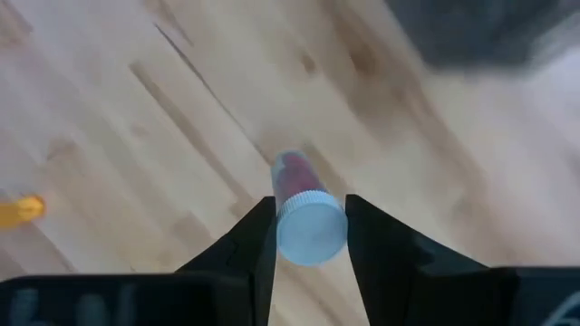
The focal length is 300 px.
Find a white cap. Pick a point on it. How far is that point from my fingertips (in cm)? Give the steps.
Where the fingertips would meet: at (316, 211), depth ≈ 10.9 cm
White cap: at (313, 223), depth ≈ 9.6 cm
Ahead = object depth - fingertip depth = 9.6 - 10.9 = -1.3 cm
Right of the fingertips ≈ -0.2 cm
Down from the fingertips ≈ 0.2 cm
Total distance = √(ahead² + right² + down²) = √((-1.3)² + (-0.2)² + 0.2²) = 1.3 cm
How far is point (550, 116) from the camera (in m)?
0.251
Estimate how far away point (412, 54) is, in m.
0.250
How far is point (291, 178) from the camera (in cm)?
12.3
